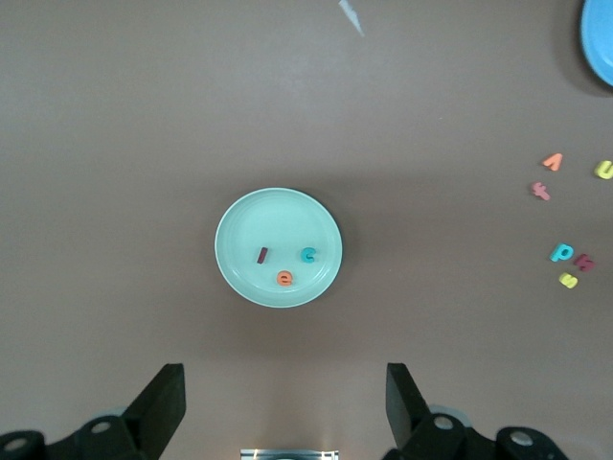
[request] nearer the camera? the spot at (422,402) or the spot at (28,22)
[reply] It's the spot at (422,402).
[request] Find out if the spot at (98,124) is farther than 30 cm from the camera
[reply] Yes
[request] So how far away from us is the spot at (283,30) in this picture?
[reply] 50.6 cm, roughly.
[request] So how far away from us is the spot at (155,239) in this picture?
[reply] I'd say 60.1 cm.
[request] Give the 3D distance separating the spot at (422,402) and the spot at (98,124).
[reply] Looks like 59.7 cm.
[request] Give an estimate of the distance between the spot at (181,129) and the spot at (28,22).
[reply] I'd say 24.5 cm.
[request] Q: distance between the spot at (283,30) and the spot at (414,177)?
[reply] Approximately 28.0 cm.
